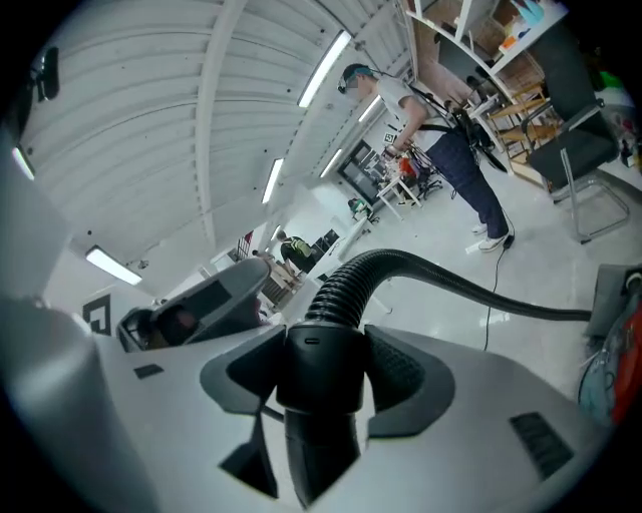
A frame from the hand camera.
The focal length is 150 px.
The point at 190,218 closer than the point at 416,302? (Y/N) N
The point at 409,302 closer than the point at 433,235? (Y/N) Y
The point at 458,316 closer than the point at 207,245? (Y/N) Y
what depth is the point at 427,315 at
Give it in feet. 3.3 feet
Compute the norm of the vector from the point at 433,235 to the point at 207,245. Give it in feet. 16.4 feet
